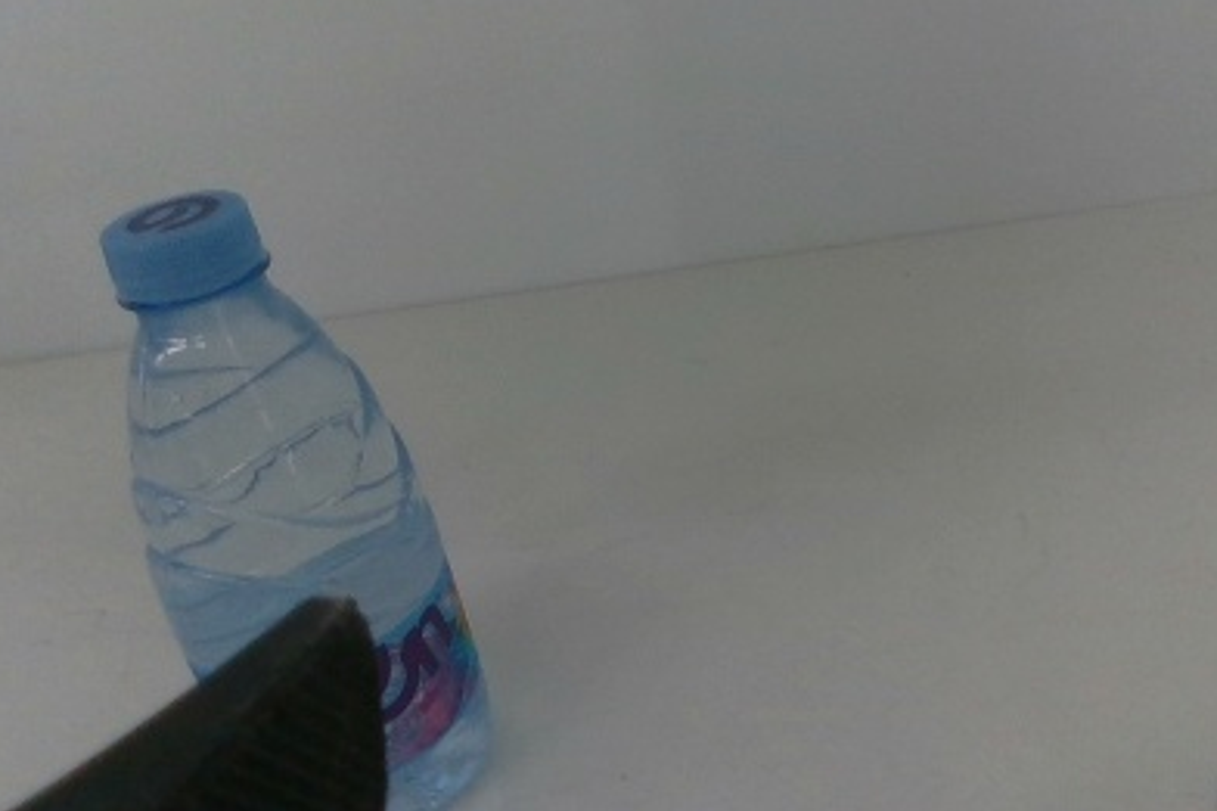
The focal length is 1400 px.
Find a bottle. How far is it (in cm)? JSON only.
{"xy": [280, 501], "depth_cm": 31.4}
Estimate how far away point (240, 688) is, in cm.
9.8
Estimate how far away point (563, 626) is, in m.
0.420
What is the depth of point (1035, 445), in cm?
47.1
